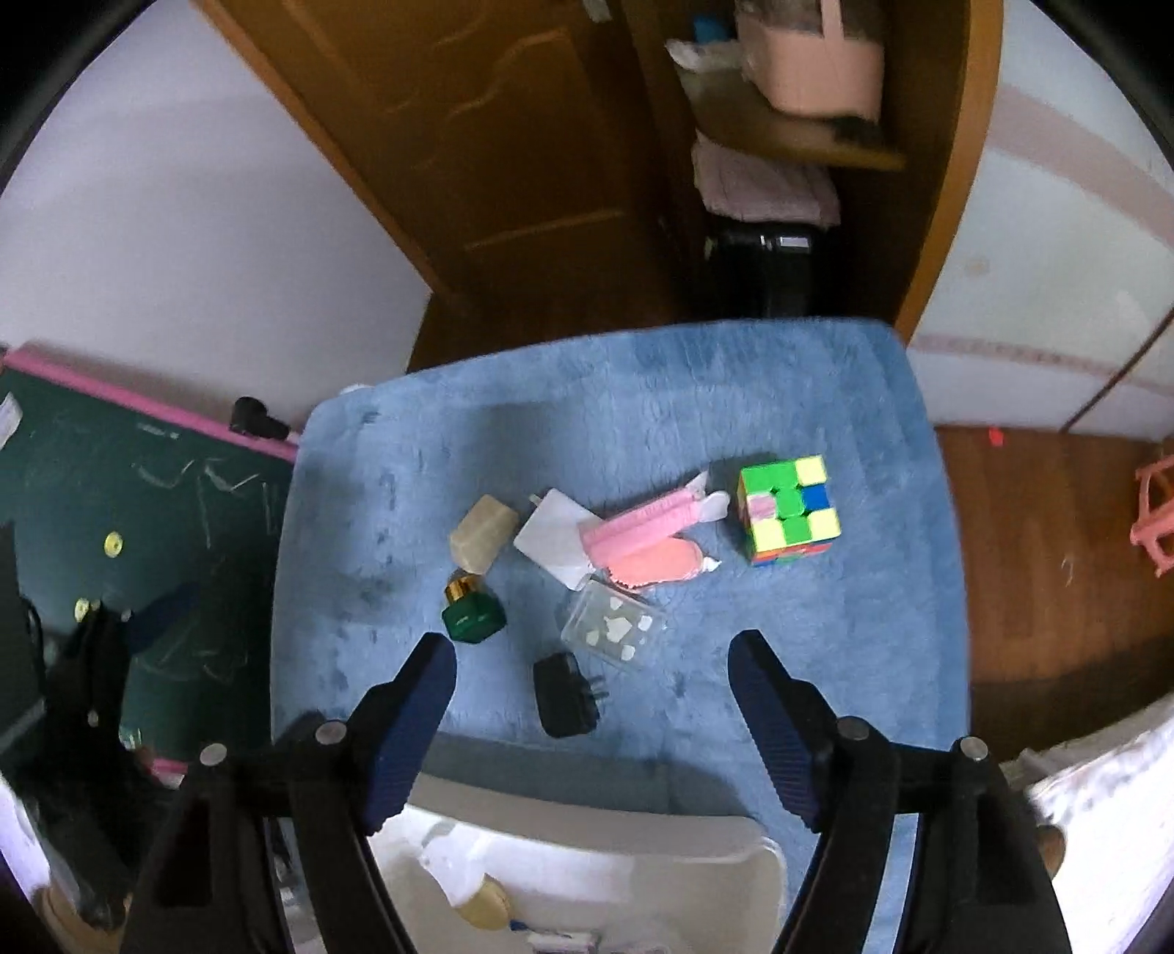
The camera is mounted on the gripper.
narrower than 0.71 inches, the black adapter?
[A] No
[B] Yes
A

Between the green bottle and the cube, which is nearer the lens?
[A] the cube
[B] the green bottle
A

